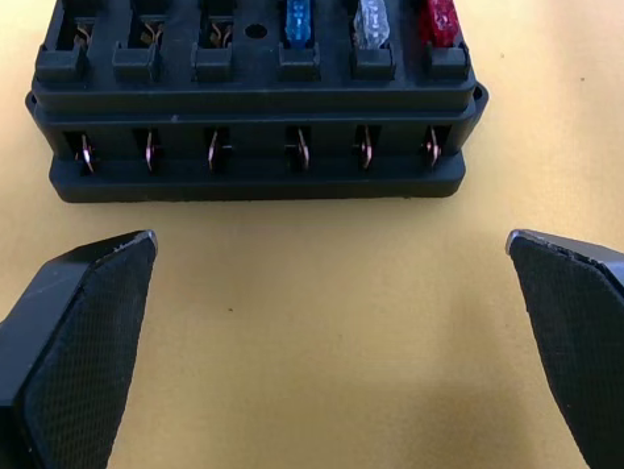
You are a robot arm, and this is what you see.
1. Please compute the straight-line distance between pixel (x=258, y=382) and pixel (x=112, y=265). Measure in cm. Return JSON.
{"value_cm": 4.0}
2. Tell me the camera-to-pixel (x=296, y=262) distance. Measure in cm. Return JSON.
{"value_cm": 11.6}
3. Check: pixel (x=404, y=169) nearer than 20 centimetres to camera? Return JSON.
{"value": true}
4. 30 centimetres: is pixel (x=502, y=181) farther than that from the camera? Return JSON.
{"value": false}
